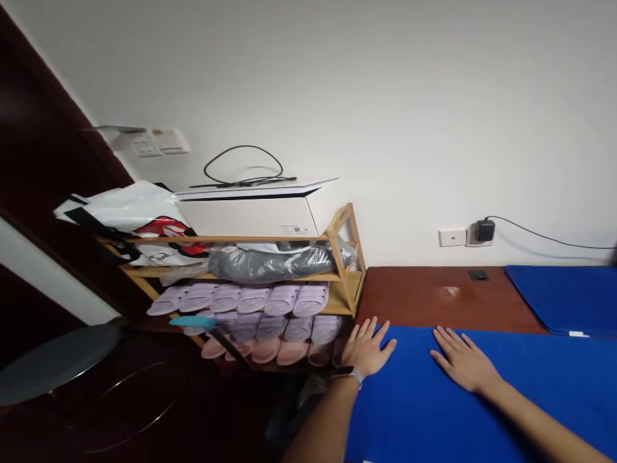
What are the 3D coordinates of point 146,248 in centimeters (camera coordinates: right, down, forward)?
(-46.3, 6.6, 83.7)

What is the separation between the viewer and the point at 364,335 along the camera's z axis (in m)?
0.567

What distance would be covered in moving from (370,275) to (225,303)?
1.655ft

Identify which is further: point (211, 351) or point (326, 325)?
point (211, 351)

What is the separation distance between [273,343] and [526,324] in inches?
36.10

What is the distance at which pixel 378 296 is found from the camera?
2.291 feet

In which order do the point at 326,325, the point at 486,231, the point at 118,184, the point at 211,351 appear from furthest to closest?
the point at 211,351
the point at 118,184
the point at 326,325
the point at 486,231

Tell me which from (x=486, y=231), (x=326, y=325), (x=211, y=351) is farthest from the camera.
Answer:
(x=211, y=351)

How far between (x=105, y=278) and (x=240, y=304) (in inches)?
50.30

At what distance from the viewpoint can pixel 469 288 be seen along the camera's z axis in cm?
63.1

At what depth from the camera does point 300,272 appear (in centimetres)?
60.5

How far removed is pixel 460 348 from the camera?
17.77 inches

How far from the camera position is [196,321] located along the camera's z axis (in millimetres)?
688

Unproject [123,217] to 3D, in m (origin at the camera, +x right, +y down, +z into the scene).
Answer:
(-0.425, -0.049, 0.678)

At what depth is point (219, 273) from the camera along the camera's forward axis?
0.699 m

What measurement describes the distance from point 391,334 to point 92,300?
6.119 feet

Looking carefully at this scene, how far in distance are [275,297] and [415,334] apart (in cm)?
45.0

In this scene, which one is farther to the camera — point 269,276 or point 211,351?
point 211,351

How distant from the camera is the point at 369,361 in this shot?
48.8cm

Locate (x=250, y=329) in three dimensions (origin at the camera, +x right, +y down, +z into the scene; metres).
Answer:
(-0.189, 0.461, 0.916)

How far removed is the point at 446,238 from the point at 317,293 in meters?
0.482

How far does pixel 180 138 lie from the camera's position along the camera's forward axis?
2.496 feet
